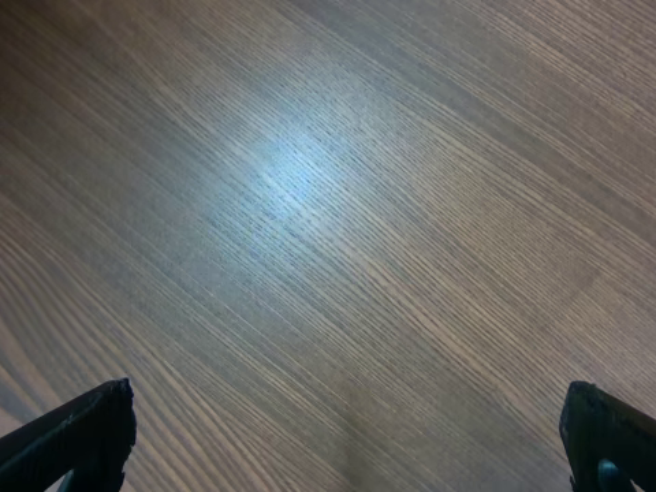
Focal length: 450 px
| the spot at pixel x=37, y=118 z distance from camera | 31.5 cm |
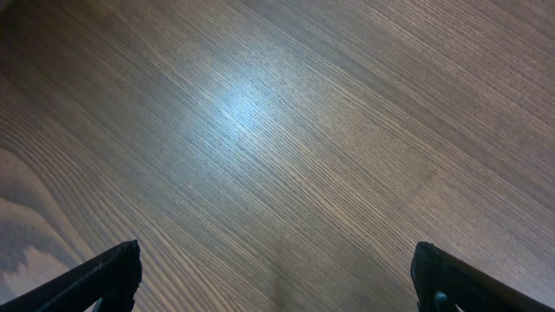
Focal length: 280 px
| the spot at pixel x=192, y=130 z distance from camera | 29.0 cm |
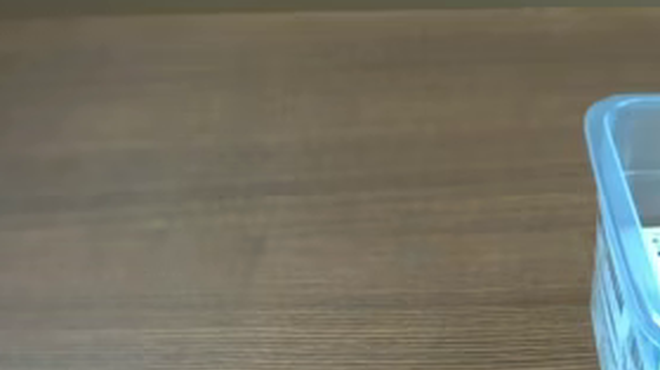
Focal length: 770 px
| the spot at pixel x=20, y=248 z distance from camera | 40.9 cm |
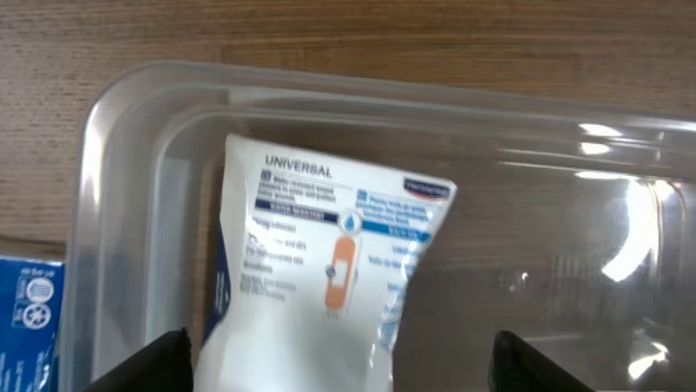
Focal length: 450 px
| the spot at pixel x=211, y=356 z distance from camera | 16.0 cm |
